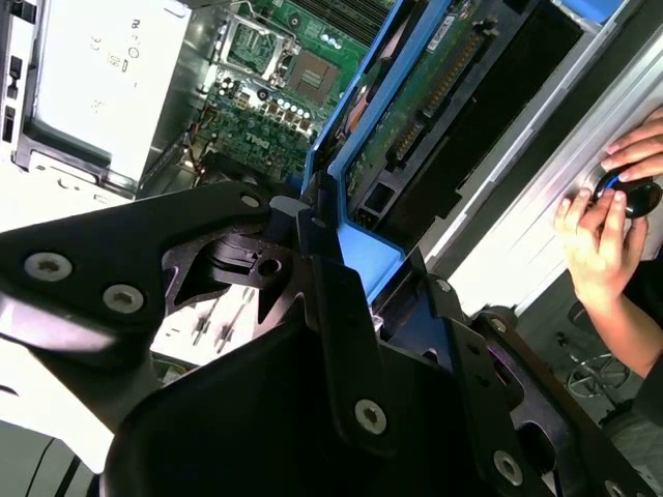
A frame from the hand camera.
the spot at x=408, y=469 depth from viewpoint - 6.8 cm
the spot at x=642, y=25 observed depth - 24.8 cm
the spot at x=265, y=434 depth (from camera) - 6.3 cm
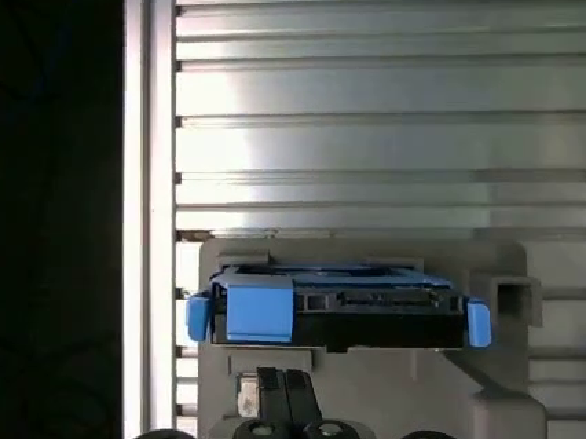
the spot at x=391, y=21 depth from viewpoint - 37.7 cm
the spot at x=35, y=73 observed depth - 118.8 cm
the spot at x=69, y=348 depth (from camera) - 119.5 cm
